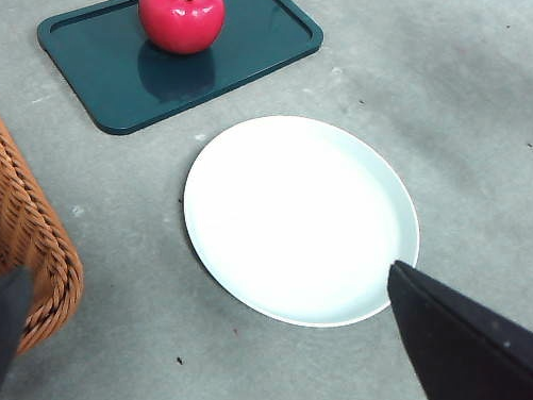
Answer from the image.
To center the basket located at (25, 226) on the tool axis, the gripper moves 11.9 cm to the left and 7.5 cm down.
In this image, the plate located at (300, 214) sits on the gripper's right.
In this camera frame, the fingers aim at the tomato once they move up.
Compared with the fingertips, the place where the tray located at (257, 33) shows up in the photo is higher.
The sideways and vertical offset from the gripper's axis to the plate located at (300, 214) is 7.1 cm to the right and 10.7 cm down.
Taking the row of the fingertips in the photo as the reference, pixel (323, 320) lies below it.
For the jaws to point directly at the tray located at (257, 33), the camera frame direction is up.
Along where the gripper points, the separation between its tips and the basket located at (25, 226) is 16.8 cm.
